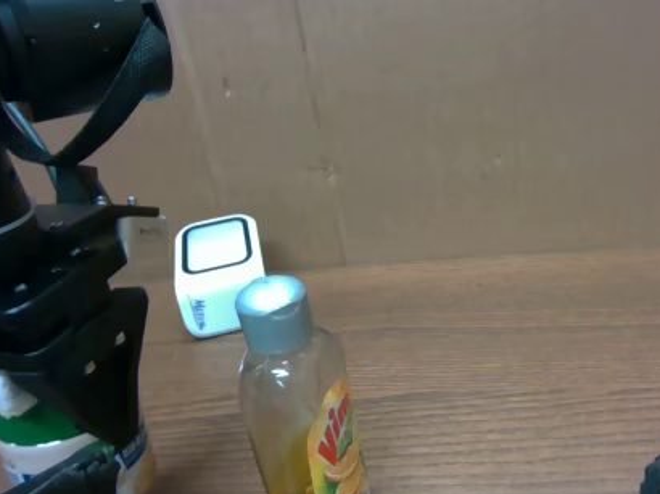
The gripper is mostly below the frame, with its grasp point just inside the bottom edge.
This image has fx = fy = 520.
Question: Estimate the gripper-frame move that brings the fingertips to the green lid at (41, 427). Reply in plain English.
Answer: It's 6.3 in left, 3.3 in down and 4.5 in forward in the gripper's frame.

